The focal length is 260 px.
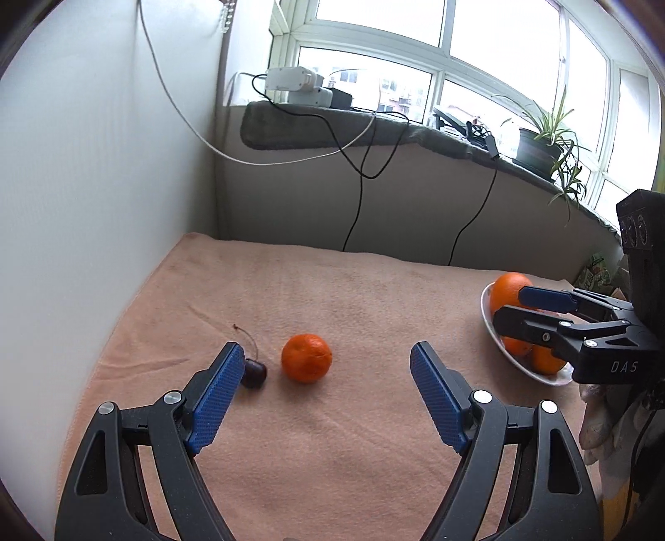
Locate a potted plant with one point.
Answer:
(540, 141)

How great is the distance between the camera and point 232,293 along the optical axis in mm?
264

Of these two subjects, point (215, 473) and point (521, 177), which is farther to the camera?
point (521, 177)

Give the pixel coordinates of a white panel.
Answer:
[83, 166]

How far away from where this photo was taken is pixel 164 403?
0.07 m

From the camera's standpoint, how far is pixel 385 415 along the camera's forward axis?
0.592 ft

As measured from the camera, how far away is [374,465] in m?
0.14

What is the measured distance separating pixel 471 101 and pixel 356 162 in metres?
1.11

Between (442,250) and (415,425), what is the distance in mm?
425

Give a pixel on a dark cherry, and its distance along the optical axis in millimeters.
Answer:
(253,373), 180 millimeters

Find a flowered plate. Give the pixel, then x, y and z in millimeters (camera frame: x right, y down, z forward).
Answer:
(487, 312), at (188, 42, 256)

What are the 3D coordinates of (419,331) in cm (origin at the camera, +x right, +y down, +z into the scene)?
(9.9, 5.9, 26.0)

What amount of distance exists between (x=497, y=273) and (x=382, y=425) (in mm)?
360

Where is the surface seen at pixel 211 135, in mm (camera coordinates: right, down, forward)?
(-201, -244, 362)

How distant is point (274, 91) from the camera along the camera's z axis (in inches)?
16.10

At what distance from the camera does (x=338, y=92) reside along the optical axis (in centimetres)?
39.5

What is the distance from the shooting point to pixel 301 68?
13.07 inches

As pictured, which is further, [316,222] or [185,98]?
[316,222]

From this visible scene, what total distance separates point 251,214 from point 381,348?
35.8 centimetres

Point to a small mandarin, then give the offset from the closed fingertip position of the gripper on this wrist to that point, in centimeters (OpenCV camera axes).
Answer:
[306, 363], offset (-1.6, 3.0, 5.4)

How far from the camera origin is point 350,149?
0.40m

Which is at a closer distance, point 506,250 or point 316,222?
point 316,222
